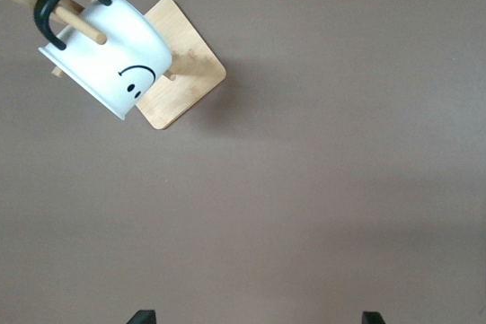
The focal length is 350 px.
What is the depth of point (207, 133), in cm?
61.2
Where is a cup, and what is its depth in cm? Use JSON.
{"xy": [118, 69], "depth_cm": 32.6}
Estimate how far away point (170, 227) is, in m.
0.644
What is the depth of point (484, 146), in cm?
59.1
